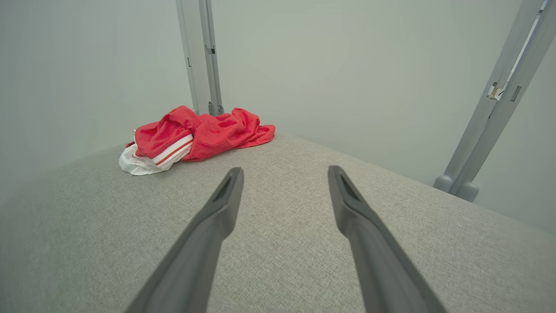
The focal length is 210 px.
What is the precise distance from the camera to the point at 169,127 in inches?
14.91

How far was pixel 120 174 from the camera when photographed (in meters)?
0.350

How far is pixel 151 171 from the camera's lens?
0.347m

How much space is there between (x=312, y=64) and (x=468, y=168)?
52.1 cm

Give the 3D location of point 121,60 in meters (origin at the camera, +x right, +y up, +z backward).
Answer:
(-0.489, 0.300, -0.656)

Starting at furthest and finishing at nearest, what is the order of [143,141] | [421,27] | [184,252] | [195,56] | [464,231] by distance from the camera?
1. [195,56]
2. [421,27]
3. [143,141]
4. [464,231]
5. [184,252]

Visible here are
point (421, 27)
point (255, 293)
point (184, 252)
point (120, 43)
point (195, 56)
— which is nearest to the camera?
point (184, 252)

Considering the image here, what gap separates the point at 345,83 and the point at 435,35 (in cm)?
23.8

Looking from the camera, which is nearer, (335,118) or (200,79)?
(335,118)

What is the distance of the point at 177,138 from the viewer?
0.358 m

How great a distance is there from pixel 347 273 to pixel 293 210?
9.7 cm

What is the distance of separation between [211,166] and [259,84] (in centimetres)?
56.1

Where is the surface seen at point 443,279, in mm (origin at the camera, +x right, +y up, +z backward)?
(162, -121, -201)

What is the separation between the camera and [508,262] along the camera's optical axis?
0.219m

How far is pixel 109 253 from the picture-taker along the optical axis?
225 millimetres

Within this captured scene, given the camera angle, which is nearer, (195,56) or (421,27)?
(421,27)

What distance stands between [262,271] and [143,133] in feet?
1.026

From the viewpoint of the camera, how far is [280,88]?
78.7 cm

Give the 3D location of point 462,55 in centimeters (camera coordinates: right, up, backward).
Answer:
(41.8, 22.4, -46.2)

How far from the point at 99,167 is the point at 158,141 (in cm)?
12.9

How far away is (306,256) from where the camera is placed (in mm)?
221

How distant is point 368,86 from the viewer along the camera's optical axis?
0.610 metres

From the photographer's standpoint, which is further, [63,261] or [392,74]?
[392,74]
